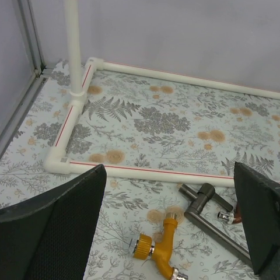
Is the yellow faucet seen at (161, 245) sitting left or right of the fingertips?
left

How far should the end effector advance along its axis to be level with the yellow faucet seen at (161, 245)? (in centimeters)
3.1

